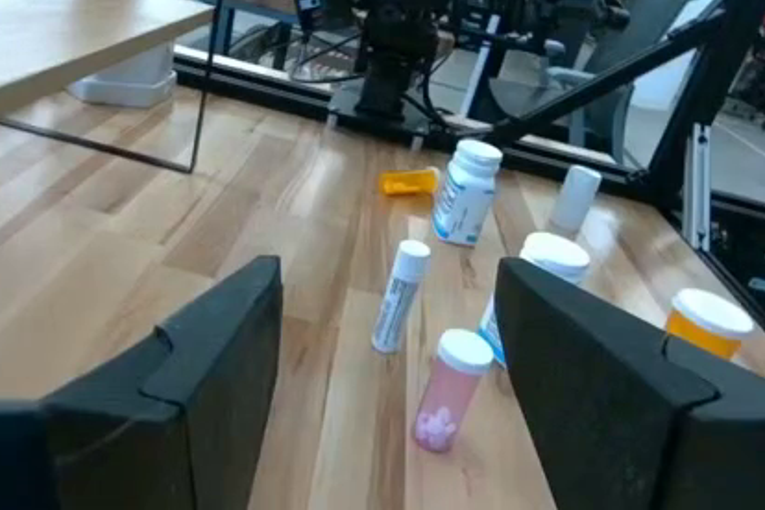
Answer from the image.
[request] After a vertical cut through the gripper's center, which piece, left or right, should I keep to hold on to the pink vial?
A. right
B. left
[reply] A.
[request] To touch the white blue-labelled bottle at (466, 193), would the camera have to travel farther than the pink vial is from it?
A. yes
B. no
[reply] A.
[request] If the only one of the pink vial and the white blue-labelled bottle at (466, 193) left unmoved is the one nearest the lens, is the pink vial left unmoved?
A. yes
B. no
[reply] A.
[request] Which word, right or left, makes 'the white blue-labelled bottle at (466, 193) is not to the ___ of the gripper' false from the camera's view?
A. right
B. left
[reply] A.
